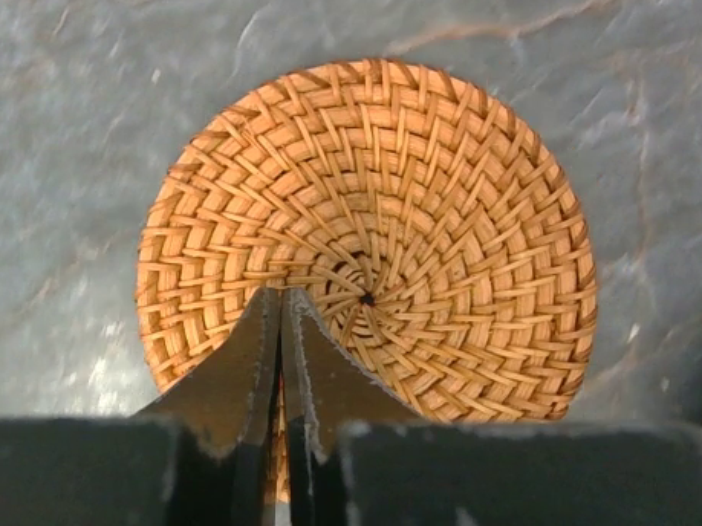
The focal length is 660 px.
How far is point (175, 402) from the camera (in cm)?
8.5
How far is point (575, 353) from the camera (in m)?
0.140
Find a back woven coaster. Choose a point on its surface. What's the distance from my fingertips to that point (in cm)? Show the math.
Where the fingertips would meet: pixel (282, 301), depth ≈ 14.9 cm
Back woven coaster: pixel (364, 188), depth ≈ 14.7 cm
Ahead = object depth - fingertip depth = 14.7 - 14.9 = -0.2 cm
Right of the fingertips ≈ 1.8 cm
Down from the fingertips ≈ -2.5 cm
Distance = sqrt(ahead^2 + right^2 + down^2) = sqrt((-0.2)^2 + 1.8^2 + (-2.5)^2) = 3.1 cm
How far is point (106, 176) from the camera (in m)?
0.161
